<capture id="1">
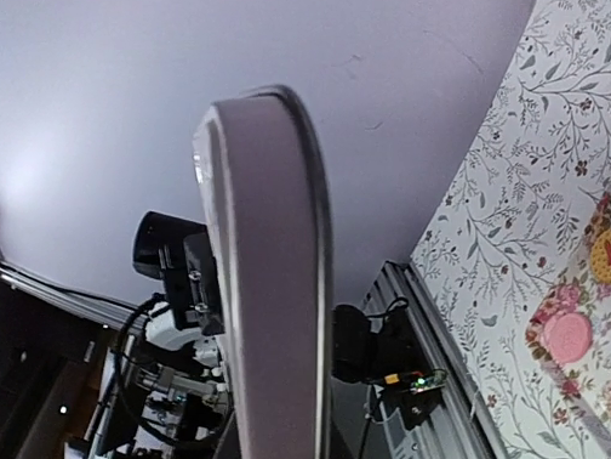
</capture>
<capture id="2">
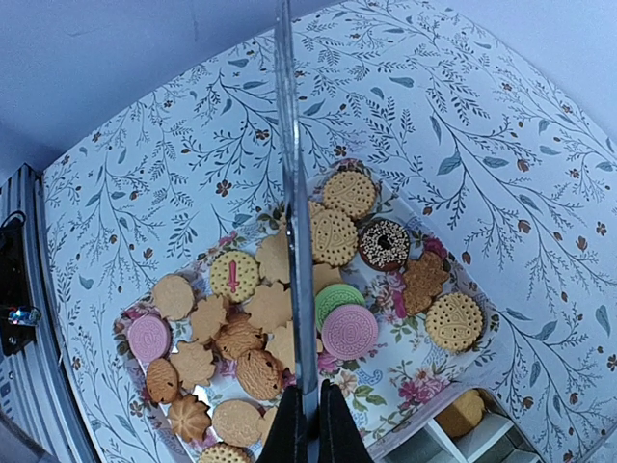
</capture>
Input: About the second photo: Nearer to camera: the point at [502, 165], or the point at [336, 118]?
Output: The point at [502, 165] is nearer the lens.
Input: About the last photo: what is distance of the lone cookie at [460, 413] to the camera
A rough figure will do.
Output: That's 20 centimeters.
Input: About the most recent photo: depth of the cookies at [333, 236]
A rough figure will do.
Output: Approximately 27 centimeters.
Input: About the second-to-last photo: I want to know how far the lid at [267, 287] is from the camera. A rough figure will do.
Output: Its depth is about 6 centimeters.
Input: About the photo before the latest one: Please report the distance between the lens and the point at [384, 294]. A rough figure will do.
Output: Roughly 69 centimeters from the viewpoint.
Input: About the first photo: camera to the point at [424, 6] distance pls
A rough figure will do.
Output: I'd estimate 55 centimeters.
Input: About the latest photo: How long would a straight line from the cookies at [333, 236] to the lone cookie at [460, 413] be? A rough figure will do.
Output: It comes to 17 centimeters.
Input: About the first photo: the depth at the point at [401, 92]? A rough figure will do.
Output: The camera is 61 centimeters from the point at [401, 92].
